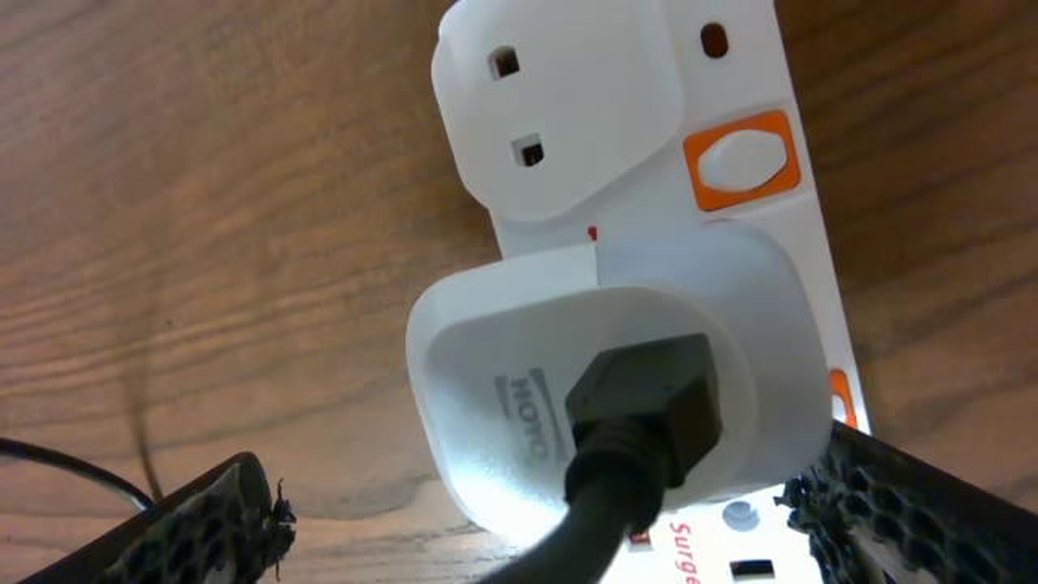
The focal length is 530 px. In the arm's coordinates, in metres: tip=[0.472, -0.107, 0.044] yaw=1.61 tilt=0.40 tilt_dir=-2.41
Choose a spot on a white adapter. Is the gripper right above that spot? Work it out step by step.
White adapter: pixel (485, 351)
Going straight down, the gripper lands at: (513, 482)
Offset right in the image ≈ -0.003 m
Offset up in the image ≈ 0.026 m
Image right, in the arm's axes = (cos(yaw), sin(yaw)) = (cos(1.61), sin(1.61)) = (-0.039, 0.999)
Image up, in the arm's axes = (-sin(yaw), cos(yaw)) = (-0.999, -0.039)
Move = offset right × image right + offset up × image up = -0.003 × (-0.039, 0.999) + 0.026 × (-0.999, -0.039) = (-0.026, -0.004) m
New position = tip + move = (0.472, -0.107) + (-0.026, -0.004) = (0.446, -0.111) m
Length of the move = √((-0.026)² + (-0.004)²) = 0.026 m
Lined up (within 0.02 m)? 0.026 ≥ 0.02, so no
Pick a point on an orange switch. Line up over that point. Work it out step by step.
Orange switch: pixel (742, 159)
Going straight down, the gripper lands at: (513, 482)
Offset right in the image ≈ 0.038 m
Offset up in the image ≈ 0.060 m
Image right, in the arm's axes = (cos(yaw), sin(yaw)) = (cos(1.61), sin(1.61)) = (-0.039, 0.999)
Image up, in the arm's axes = (-sin(yaw), cos(yaw)) = (-0.999, -0.039)
Move = offset right × image right + offset up × image up = 0.038 × (-0.039, 0.999) + 0.060 × (-0.999, -0.039) = (-0.061, 0.036) m
New position = tip + move = (0.472, -0.107) + (-0.061, 0.036) = (0.411, -0.071) m
Length of the move = √((-0.061)² + 0.036²) = 0.071 m
Lined up already (within 0.02 m)? 0.071 ≥ 0.02, so no
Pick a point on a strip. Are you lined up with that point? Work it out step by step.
Strip: pixel (552, 98)
Going straight down, the gripper lands at: (513, 482)
Offset right in the image ≈ 0.002 m
Offset up in the image ≈ 0.071 m
Image right, in the arm's axes = (cos(yaw), sin(yaw)) = (cos(1.61), sin(1.61)) = (-0.039, 0.999)
Image up, in the arm's axes = (-sin(yaw), cos(yaw)) = (-0.999, -0.039)
Move = offset right × image right + offset up × image up = 0.002 × (-0.039, 0.999) + 0.071 × (-0.999, -0.039) = (-0.071, -0.001) m
New position = tip + move = (0.472, -0.107) + (-0.071, -0.001) = (0.401, -0.108) m
Length of the move = √((-0.071)² + (-0.001)²) = 0.071 m
Lined up (within 0.02 m)? 0.071 ≥ 0.02, so no
